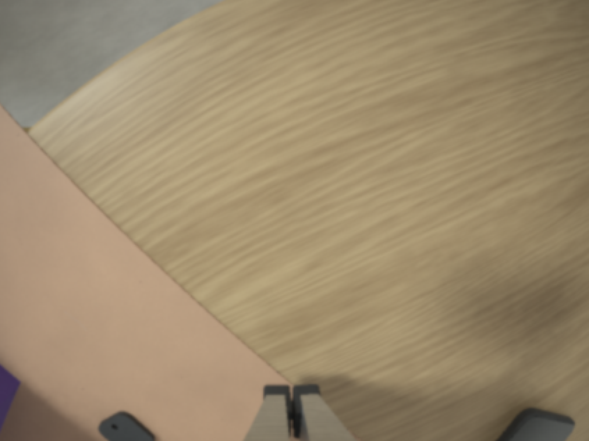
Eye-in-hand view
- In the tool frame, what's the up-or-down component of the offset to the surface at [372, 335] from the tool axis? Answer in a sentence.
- You need 1.7 cm up.
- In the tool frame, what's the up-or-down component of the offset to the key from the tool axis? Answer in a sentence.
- You need 4.5 cm down.
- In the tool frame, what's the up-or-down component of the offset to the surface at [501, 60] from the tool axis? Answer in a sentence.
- You need 13.4 cm up.
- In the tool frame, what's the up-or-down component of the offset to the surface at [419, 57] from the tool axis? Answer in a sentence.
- You need 12.8 cm up.
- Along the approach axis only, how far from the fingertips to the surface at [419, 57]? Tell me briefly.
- 2.2 cm along the approach axis.
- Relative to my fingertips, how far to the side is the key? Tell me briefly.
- Close to 7.8 cm to the left.
